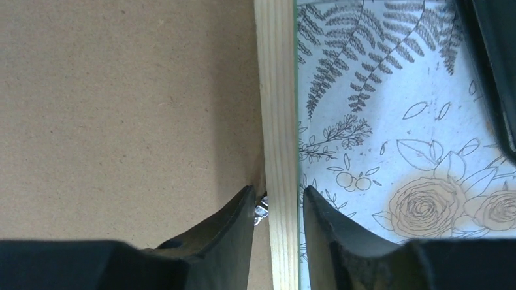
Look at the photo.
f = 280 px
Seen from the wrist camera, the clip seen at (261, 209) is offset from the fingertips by 9 millimeters to the left.
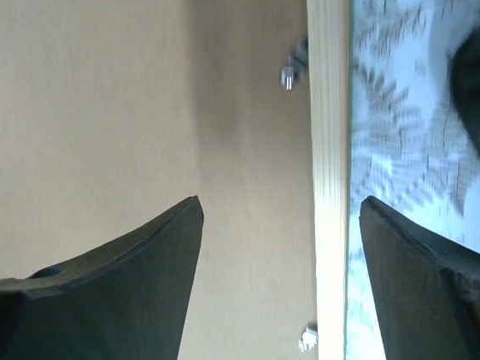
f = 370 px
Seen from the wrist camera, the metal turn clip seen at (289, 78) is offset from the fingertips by 4 millimeters to the right.
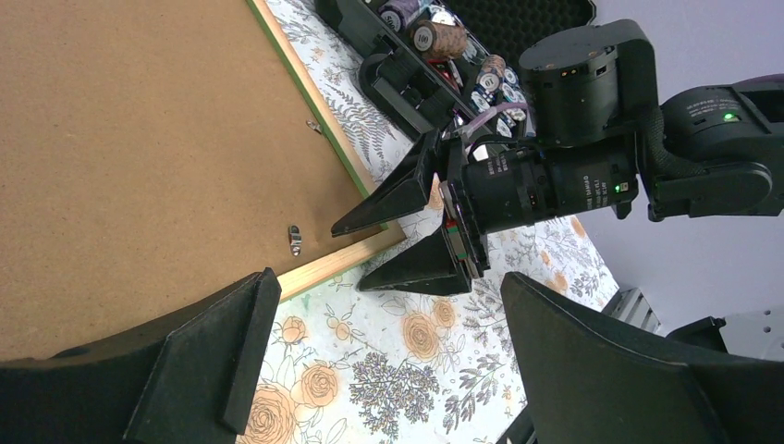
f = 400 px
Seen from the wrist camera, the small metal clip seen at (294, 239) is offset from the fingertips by 70 millimeters to the left.
